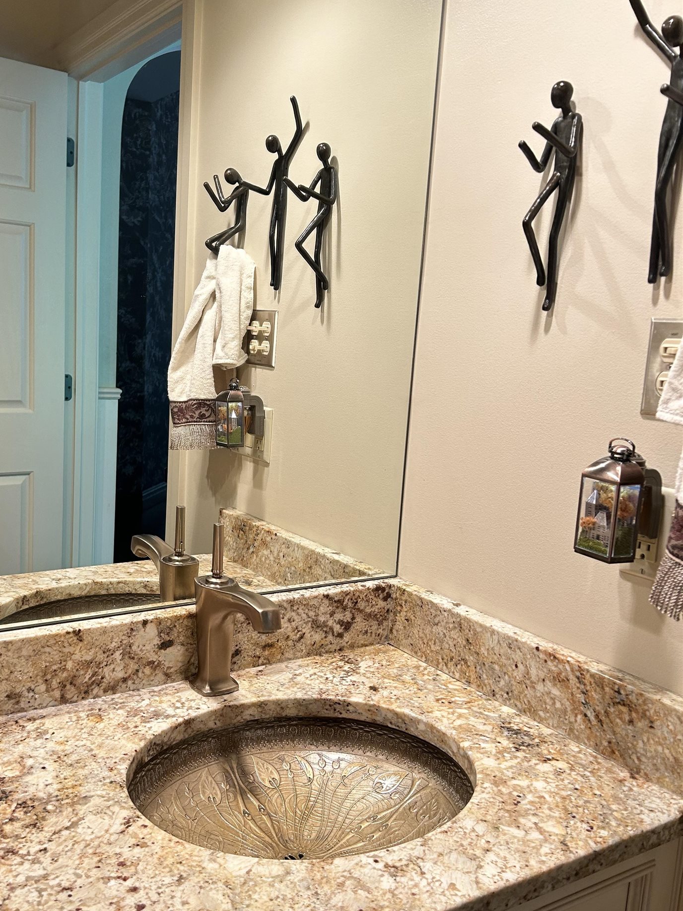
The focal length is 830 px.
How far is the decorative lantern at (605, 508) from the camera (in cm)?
104.8
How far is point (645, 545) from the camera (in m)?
1.062
